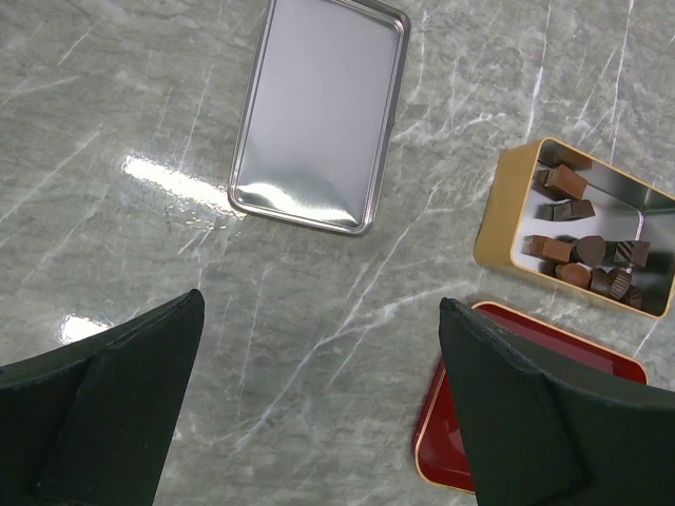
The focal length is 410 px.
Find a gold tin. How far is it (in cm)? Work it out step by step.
Position in the image: (496, 227)
Edge pixels: (566, 286), (608, 164)
Size in the image = √((608 - 566)² + (286 - 164)²) = 129 px
Real size ≈ 11.7 cm
Distance = focal length · real size / size in the image = 410 · 11.7 / 129 = 37.2 cm
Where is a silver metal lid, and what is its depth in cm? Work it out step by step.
Position in the image: (316, 116)
Edge pixels: (246, 94), (393, 124)
Size in the image = √((393 - 246)² + (124 - 94)²) = 150 px
Real size ≈ 12.4 cm
Distance = focal length · real size / size in the image = 410 · 12.4 / 150 = 33.9 cm
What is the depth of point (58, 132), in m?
0.29
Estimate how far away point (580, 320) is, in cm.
42.0
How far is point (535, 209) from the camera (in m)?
0.40
